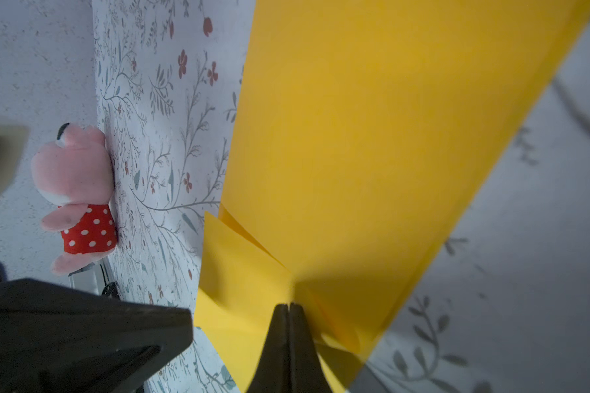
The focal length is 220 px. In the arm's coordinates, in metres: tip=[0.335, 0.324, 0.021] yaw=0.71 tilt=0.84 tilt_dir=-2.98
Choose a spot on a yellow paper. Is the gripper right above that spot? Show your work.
Yellow paper: at (389, 93)
Going straight down, the gripper lands at: (296, 312)
Offset right in the picture: about 0.039 m
Offset up in the picture: about 0.078 m
Picture right, in the arm's axes = (cos(yaw), sin(yaw)) = (cos(0.71), sin(0.71)) = (0.758, 0.652)
Picture up, in the arm's axes = (-sin(yaw), cos(yaw)) = (-0.652, 0.758)
Move = offset right * picture right + offset up * picture up = 0.039 * (0.758, 0.652) + 0.078 * (-0.652, 0.758) = (-0.021, 0.085) m
New position = tip + move = (0.335, 0.324) + (-0.021, 0.085) = (0.314, 0.409) m
Length of the move = sqrt((-0.021)^2 + 0.085^2) = 0.088 m
Lined up (within 0.02 m)? 0.088 >= 0.02, so no
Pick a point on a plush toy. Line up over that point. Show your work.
Plush toy: at (71, 166)
Going straight down, the gripper lands at: (296, 312)
Offset right in the picture: about -0.364 m
Offset up in the picture: about 0.070 m
Picture right, in the arm's axes = (cos(yaw), sin(yaw)) = (cos(0.71), sin(0.71)) = (0.758, 0.652)
Picture up, in the arm's axes = (-sin(yaw), cos(yaw)) = (-0.652, 0.758)
Move = offset right * picture right + offset up * picture up = -0.364 * (0.758, 0.652) + 0.070 * (-0.652, 0.758) = (-0.322, -0.184) m
New position = tip + move = (0.335, 0.324) + (-0.322, -0.184) = (0.013, 0.140) m
Length of the move = sqrt((-0.322)^2 + (-0.184)^2) = 0.371 m
Lined up before the move (within 0.02 m)? 0.371 >= 0.02, so no
